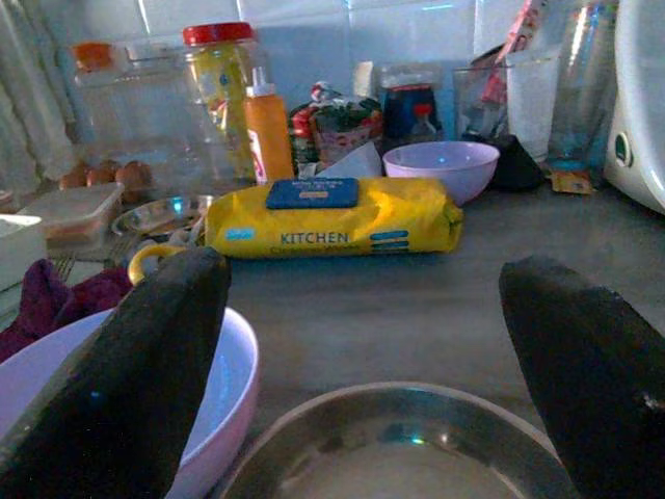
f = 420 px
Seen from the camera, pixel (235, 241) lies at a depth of 38.5 centimetres.
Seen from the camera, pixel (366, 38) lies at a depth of 63.6 centimetres.
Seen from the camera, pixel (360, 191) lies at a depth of 41.5 centimetres.
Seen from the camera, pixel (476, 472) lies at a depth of 18.4 centimetres.
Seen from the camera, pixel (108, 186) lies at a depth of 59.6 centimetres.
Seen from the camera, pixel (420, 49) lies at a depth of 62.3 centimetres.
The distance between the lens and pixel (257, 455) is 18.7 centimetres.
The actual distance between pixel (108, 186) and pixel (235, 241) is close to 32.1 centimetres.
